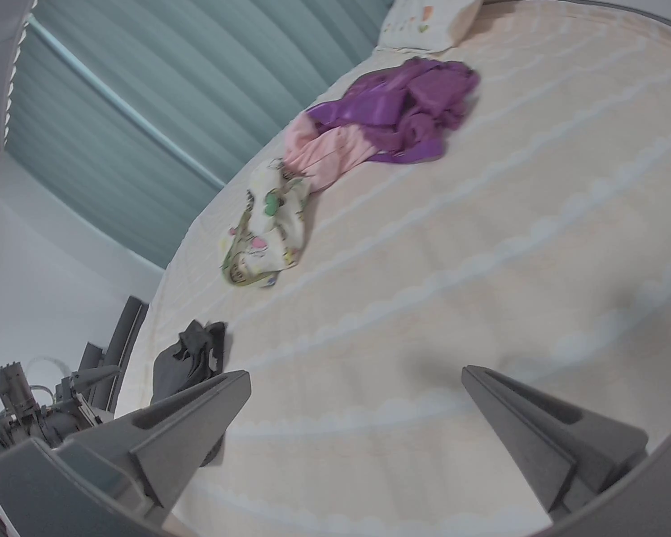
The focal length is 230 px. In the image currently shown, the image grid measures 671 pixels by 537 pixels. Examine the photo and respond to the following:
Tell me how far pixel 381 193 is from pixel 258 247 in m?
0.175

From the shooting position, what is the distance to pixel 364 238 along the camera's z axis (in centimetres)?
24.0

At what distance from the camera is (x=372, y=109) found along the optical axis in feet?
0.787

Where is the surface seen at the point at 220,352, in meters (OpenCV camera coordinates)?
(-0.170, 0.124, 0.316)

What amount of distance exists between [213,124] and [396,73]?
5.133 feet

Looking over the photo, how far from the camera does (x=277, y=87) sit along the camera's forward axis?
45.83 inches

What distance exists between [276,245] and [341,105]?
21.7 centimetres

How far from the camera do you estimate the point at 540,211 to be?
0.420ft

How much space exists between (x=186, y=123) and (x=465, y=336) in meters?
1.880

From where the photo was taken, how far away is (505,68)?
0.211m

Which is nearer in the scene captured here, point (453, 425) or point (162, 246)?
point (453, 425)

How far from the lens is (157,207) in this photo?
5.681 ft

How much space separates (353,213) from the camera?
278 mm

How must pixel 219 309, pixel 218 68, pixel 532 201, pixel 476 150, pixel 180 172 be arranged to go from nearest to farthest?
pixel 532 201, pixel 476 150, pixel 219 309, pixel 218 68, pixel 180 172

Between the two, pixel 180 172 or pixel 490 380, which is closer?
pixel 490 380

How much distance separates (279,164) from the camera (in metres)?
0.323

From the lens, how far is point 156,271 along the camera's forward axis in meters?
2.320

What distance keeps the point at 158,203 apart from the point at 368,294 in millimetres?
2260

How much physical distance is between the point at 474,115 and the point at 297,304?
12.08 inches

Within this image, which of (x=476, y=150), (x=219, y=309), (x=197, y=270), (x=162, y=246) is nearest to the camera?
(x=476, y=150)

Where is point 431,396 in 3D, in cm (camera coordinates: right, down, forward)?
(5.8, 7.9, 12.7)

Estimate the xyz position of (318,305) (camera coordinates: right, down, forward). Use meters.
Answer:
(-0.017, 0.038, 0.236)

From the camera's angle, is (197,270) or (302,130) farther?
(197,270)
